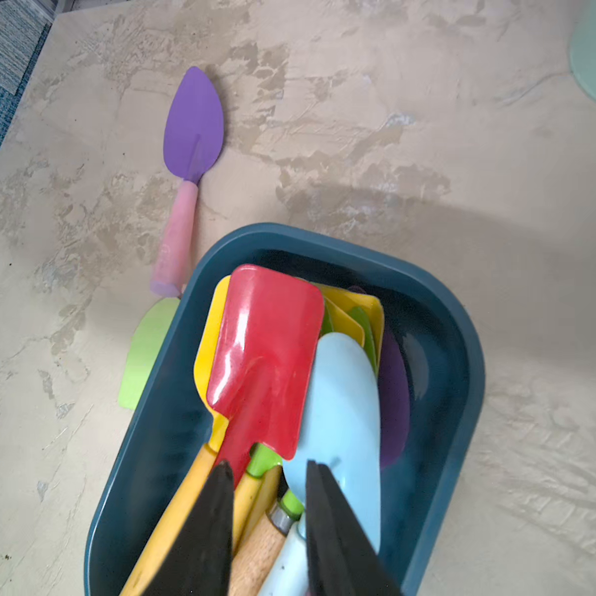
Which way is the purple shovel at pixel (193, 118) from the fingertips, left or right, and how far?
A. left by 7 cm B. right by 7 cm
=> A.
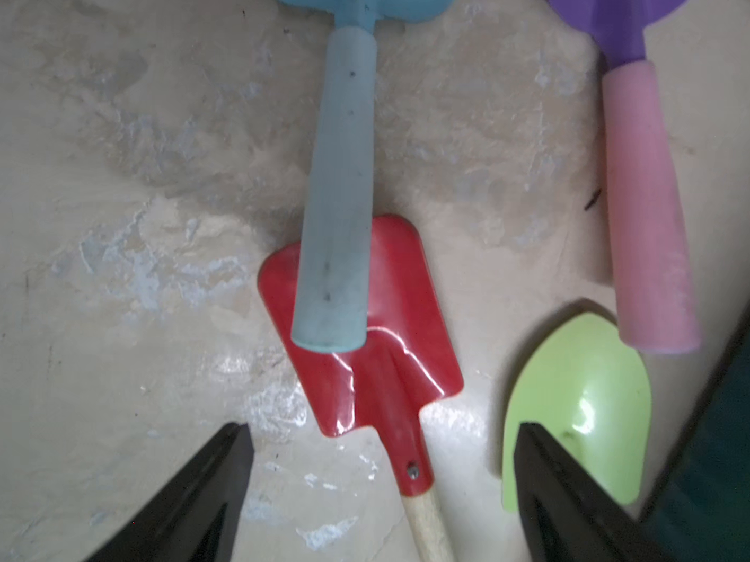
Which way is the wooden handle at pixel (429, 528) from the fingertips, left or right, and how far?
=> right by 2 cm
